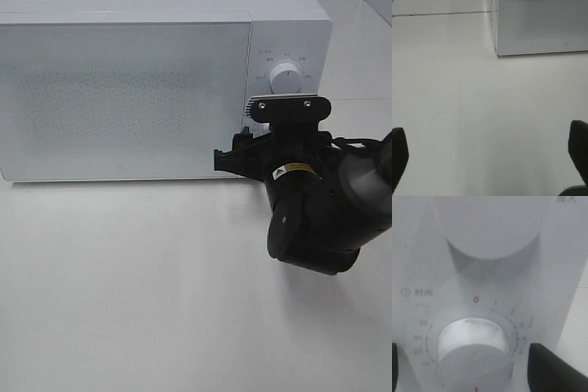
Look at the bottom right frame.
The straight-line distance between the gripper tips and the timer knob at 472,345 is 1.8 centimeters.
